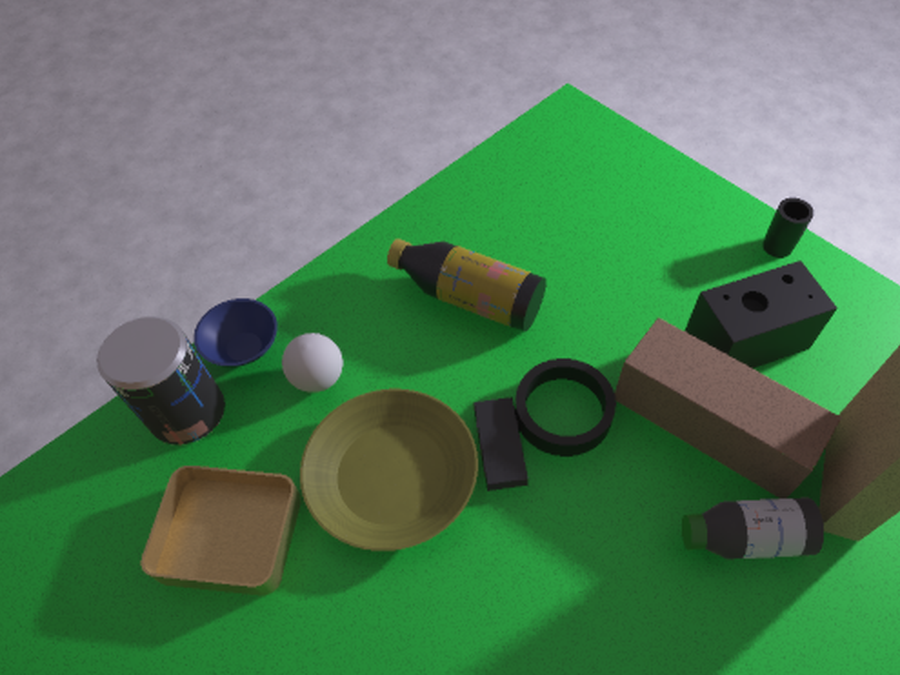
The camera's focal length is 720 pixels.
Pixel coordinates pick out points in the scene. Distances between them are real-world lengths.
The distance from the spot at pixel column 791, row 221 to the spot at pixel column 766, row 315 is 14.3 centimetres.
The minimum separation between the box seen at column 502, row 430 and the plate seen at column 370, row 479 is 0.9 centimetres.
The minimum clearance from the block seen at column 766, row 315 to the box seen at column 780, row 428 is 1.4 centimetres.
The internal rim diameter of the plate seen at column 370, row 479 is 15.5 centimetres.
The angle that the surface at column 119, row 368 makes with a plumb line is 89 deg.
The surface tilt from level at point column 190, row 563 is 0 deg.
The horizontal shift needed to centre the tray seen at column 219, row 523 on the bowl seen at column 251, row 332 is 19.9 centimetres.
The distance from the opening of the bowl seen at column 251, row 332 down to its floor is 2.7 centimetres.
